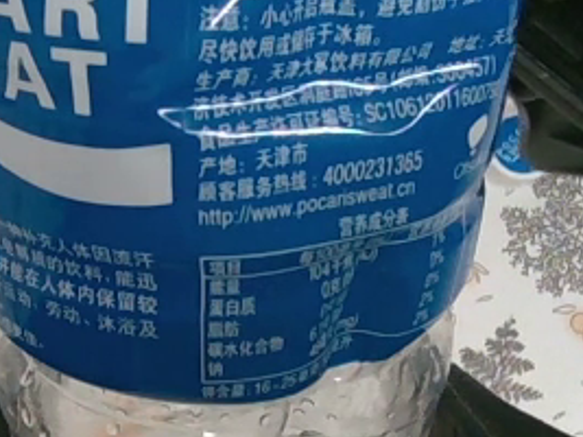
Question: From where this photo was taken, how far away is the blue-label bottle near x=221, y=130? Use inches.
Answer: 2.7 in.

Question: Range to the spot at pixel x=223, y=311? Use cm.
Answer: 7.7 cm.

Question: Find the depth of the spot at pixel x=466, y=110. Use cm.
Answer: 7.9 cm.

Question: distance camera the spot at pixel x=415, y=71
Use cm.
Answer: 7.4 cm.

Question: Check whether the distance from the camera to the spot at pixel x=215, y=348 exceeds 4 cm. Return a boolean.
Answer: True

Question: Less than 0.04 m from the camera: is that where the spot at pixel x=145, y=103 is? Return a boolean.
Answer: False

